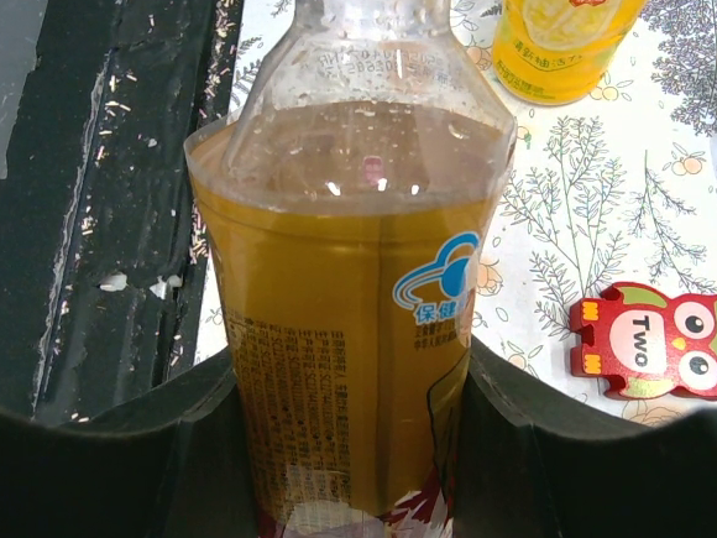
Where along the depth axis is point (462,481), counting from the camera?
10.0 centimeters
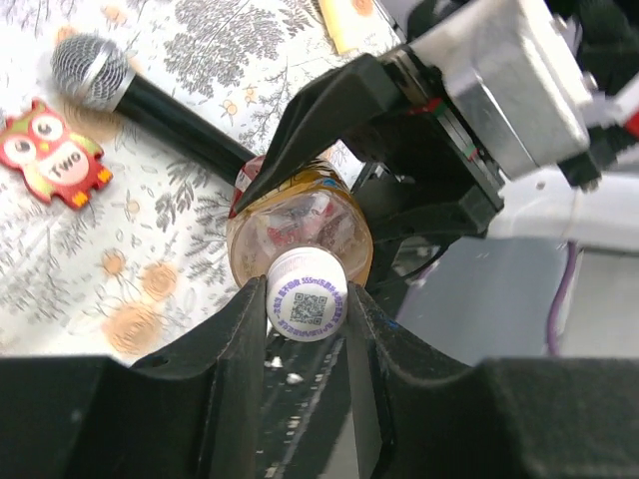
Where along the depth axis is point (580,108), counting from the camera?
11.0 centimeters
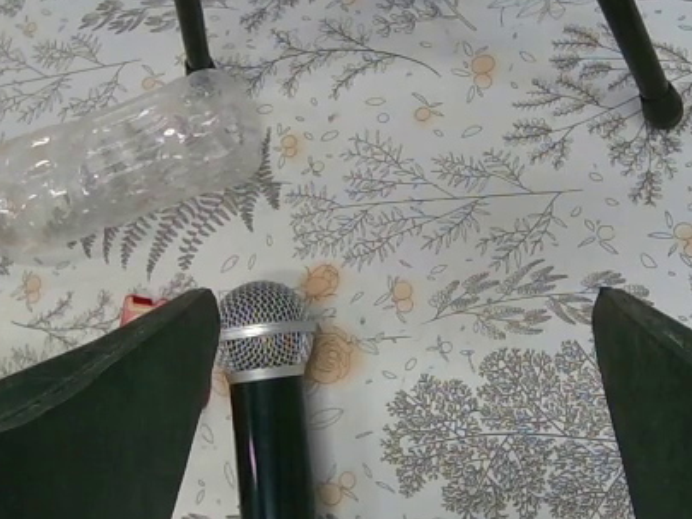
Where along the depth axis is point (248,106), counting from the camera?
37.9 centimeters
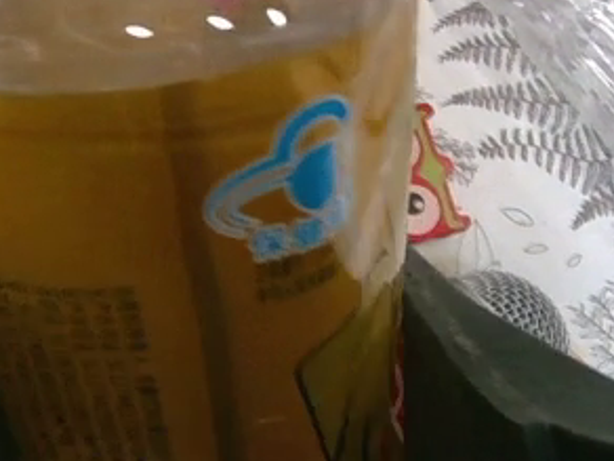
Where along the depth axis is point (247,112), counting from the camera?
6.5 centimeters
